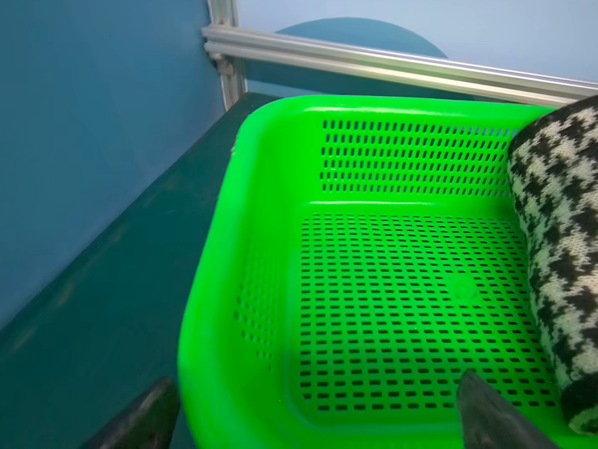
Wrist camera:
In this image, the basket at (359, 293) sits on the gripper's right.
